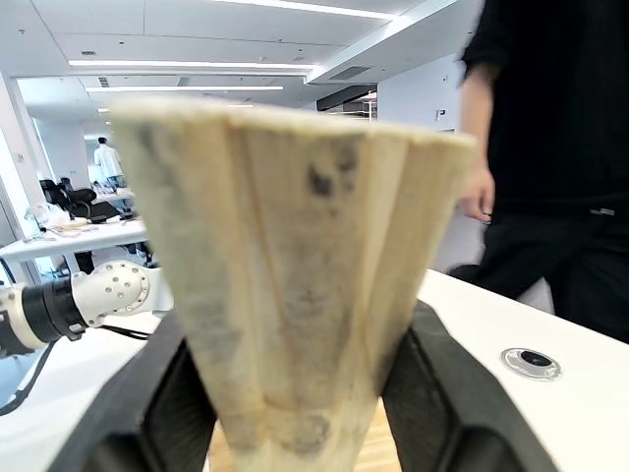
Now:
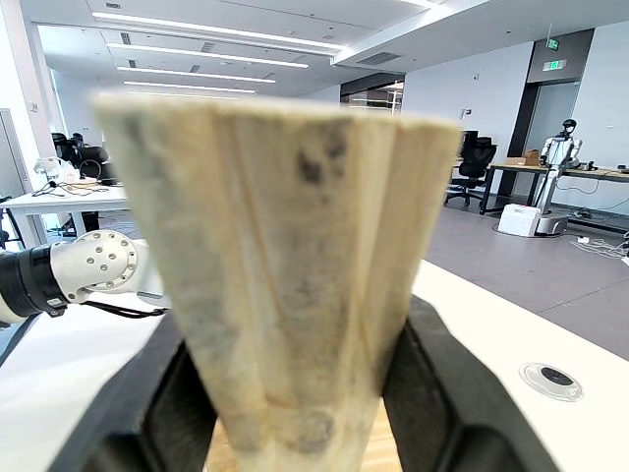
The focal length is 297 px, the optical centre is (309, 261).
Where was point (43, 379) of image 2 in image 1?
[53, 420]
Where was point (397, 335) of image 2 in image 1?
on the gripper
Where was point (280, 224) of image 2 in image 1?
moved
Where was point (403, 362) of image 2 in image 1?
on the gripper
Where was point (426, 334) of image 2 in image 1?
on the gripper
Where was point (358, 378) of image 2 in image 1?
on the gripper
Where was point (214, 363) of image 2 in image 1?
on the gripper
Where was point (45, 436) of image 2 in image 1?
out of view
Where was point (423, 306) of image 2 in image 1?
on the gripper
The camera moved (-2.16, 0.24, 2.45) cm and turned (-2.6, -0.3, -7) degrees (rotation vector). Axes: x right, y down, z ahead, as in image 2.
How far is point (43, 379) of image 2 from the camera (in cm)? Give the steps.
In image 1: (53, 420)
Lens distortion: small
Corrected for the turn = (53, 420) rotated by (2.6, 0.3, 7) degrees = (45, 371)
Shift in y = 371 - 379 = -8 px, too small to triangulate
Estimated depth ≈ 31.9 cm
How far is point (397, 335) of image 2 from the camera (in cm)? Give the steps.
In image 1: it moves with the camera, so can't triangulate
Estimated depth ≈ 6.6 cm
